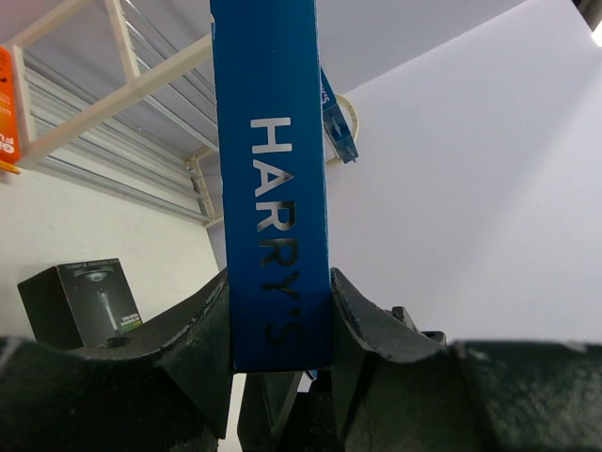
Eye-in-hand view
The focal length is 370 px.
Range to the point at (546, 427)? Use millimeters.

29 mm

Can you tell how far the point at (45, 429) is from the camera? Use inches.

1.5 in

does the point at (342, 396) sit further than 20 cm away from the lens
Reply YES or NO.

NO

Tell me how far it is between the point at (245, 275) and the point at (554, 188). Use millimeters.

812 mm

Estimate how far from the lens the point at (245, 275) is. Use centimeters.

11.6 cm

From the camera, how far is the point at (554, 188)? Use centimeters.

72.8 cm

